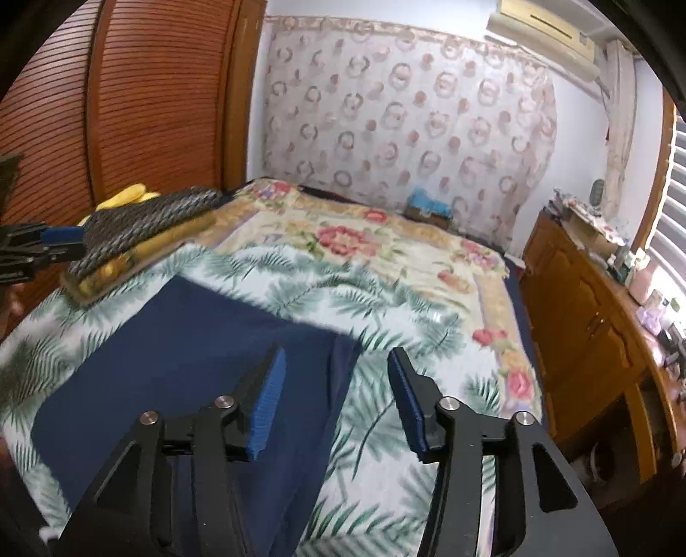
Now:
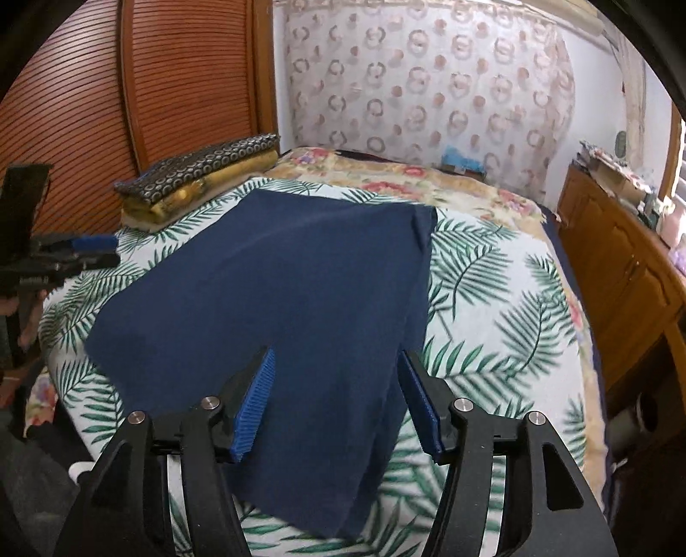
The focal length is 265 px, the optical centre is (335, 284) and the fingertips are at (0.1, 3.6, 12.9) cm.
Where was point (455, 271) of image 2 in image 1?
[370, 415]
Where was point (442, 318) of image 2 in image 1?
[341, 476]
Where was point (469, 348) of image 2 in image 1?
[363, 508]
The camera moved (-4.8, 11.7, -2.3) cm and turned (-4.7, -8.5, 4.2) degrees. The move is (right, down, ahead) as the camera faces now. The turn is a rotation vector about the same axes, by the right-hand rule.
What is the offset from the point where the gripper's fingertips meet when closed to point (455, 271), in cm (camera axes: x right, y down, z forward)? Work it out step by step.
Match in image 1: (370, 415)
Lens distortion: too large to triangulate
Depth ≈ 25.7 cm
Right of the camera ≈ 12.5 cm
Down from the camera ≈ -1.4 cm
From the fingertips = (right, down, depth) − fingertips = (12.5, -1.4, 25.7) − (0.1, 3.6, 12.9) = (12.4, -5.0, 12.8) cm
Between the fingers? no
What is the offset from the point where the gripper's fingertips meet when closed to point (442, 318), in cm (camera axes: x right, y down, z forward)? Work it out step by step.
Match in image 1: (341, 476)
Lens distortion: too large to triangulate
Depth ≈ 21.2 cm
Right of the camera ≈ 9.2 cm
Down from the camera ≈ 2.9 cm
From the fingertips = (right, down, depth) − fingertips = (9.2, 2.9, 21.2) − (0.1, 3.6, 12.9) = (9.1, -0.7, 8.3) cm
Between the fingers? no
